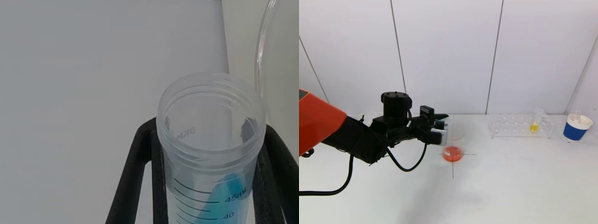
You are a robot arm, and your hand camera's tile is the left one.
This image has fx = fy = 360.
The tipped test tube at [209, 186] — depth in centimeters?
10.8
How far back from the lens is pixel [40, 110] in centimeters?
35.2
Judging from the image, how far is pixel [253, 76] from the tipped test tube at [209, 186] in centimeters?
30.0
